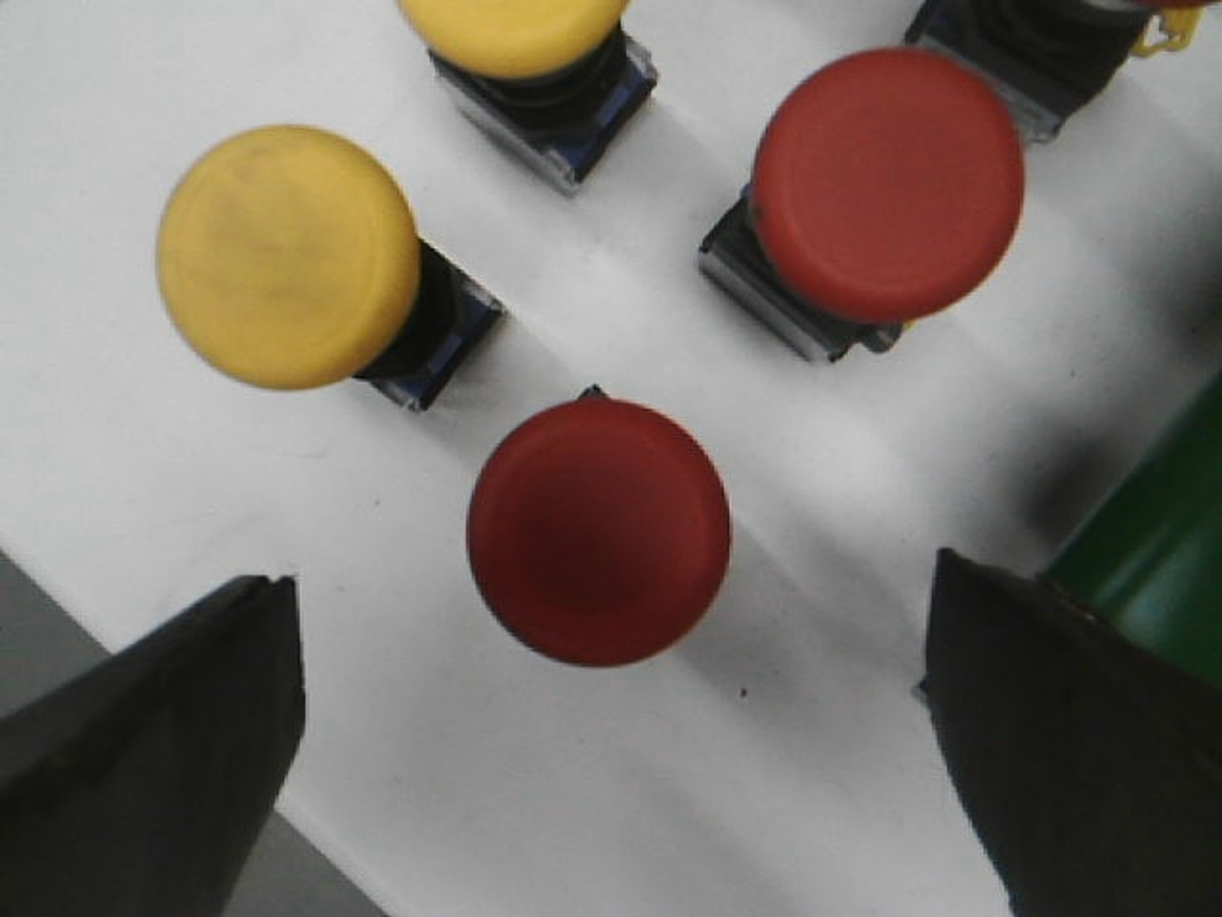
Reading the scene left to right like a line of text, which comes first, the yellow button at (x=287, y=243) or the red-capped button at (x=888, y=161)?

the yellow button

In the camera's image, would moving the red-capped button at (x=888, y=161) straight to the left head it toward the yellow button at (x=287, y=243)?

yes

